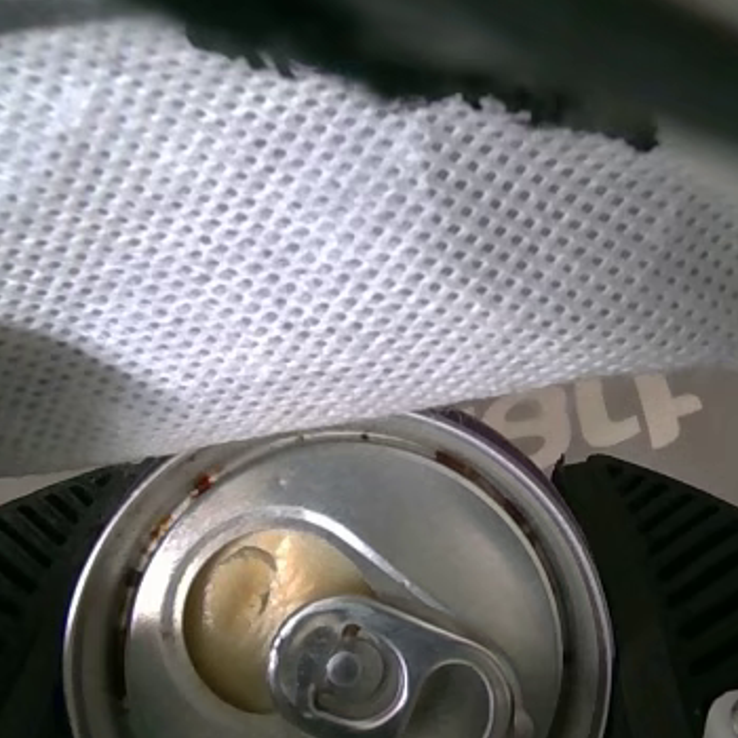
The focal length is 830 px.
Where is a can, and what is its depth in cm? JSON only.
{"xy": [340, 656], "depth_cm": 8.3}
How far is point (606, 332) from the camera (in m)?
0.071
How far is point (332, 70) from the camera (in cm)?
5.7
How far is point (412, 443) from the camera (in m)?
0.089
